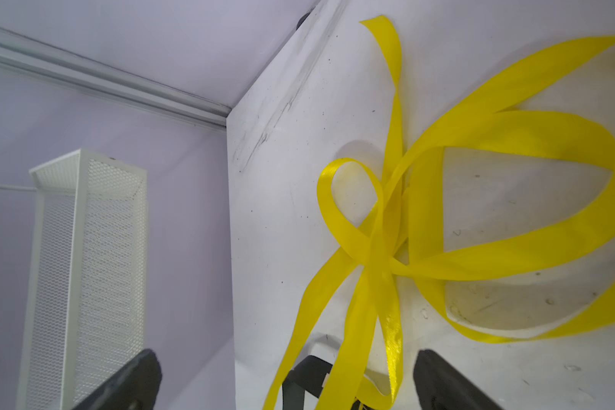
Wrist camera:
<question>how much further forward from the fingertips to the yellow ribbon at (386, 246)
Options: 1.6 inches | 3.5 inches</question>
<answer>3.5 inches</answer>
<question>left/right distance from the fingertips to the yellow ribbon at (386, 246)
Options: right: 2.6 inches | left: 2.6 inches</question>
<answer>right: 2.6 inches</answer>
